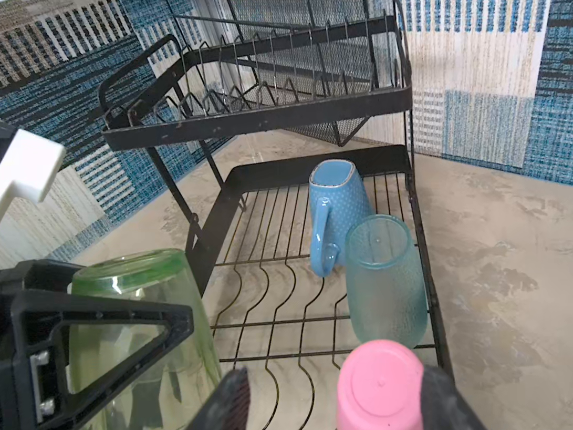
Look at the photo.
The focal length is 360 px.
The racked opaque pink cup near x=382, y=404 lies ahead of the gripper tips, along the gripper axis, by 83 millimeters.
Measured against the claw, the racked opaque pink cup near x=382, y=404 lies right.
